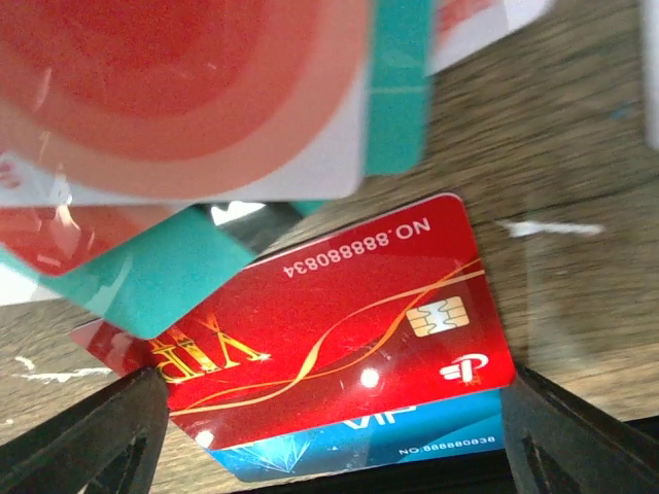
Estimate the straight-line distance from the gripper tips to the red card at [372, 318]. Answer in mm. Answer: 27 millimetres
